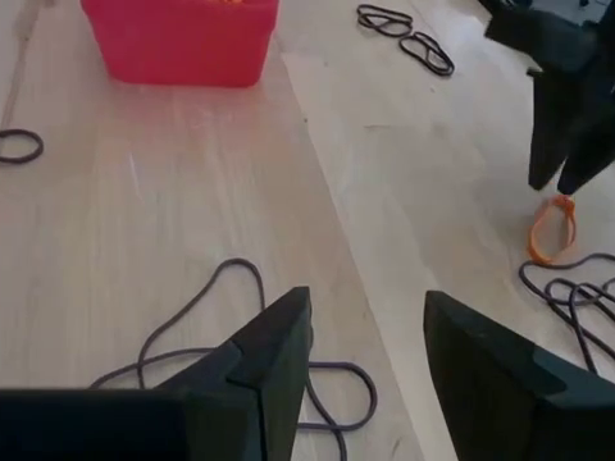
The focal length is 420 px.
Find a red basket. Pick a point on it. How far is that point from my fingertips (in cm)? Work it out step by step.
Where the fingertips would meet: at (374, 303), depth ~ 10.9 cm
Red basket: at (173, 42), depth ~ 27.9 cm
Ahead = object depth - fingertip depth = 27.9 - 10.9 = 17.0 cm
Right of the fingertips ~ -11.9 cm
Down from the fingertips ~ -14.6 cm
Distance = sqrt(ahead**2 + right**2 + down**2) = sqrt(17.0**2 + (-11.9)**2 + (-14.6)**2) = 25.4 cm
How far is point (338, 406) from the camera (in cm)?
19.2
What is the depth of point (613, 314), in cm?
26.3
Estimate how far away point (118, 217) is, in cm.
22.7
